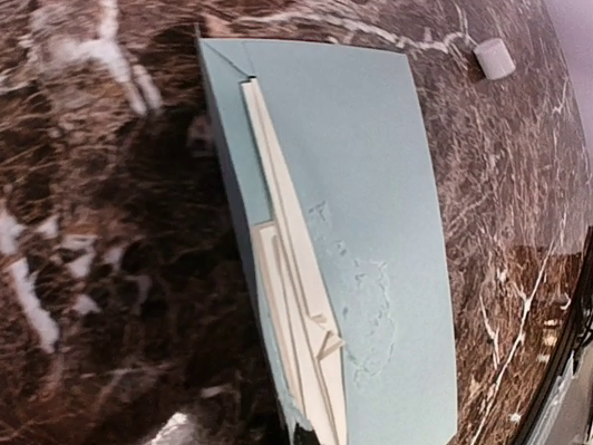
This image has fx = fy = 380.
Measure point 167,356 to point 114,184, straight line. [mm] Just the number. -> 52
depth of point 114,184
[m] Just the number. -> 0.098
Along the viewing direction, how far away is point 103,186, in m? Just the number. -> 0.096
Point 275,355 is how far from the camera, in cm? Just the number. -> 12.5
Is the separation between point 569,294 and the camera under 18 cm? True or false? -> false
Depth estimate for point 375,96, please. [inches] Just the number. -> 6.4
